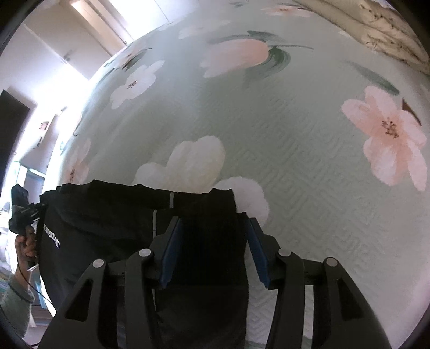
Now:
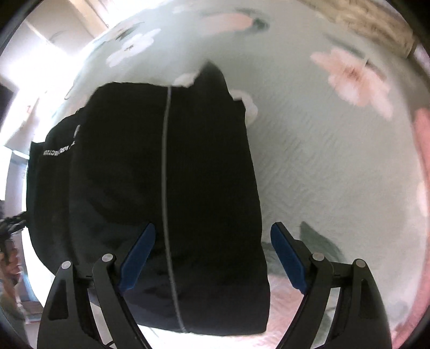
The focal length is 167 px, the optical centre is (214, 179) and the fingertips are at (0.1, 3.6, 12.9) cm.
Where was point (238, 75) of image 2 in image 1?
[249, 148]
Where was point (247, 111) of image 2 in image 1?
[254, 213]
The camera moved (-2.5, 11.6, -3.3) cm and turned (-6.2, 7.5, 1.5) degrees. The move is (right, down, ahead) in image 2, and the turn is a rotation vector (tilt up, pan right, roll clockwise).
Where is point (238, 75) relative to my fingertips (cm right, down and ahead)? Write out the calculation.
Same point in image 1: (249, 148)
Lens distortion: too large to triangulate
Depth ≈ 24.5 cm
Right of the camera ≈ 4.2 cm
Down from the camera ≈ -18.1 cm
Offset = (right, down, depth) - fingertips = (4.2, -18.1, 24.5) - (0.1, 3.6, 12.9) = (4.1, -21.7, 11.6) cm
Between the fingers? no
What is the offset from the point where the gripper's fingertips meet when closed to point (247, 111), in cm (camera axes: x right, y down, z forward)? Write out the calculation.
Same point in image 1: (254, 213)
Lens distortion: too large to triangulate
Depth ≈ 22.6 cm
Right of the camera ≈ 4.8 cm
Down from the camera ≈ -10.0 cm
Offset = (right, down, depth) - fingertips = (4.8, -10.0, 22.6) - (0.1, 3.6, 12.9) = (4.7, -13.6, 9.7) cm
Between the fingers? no
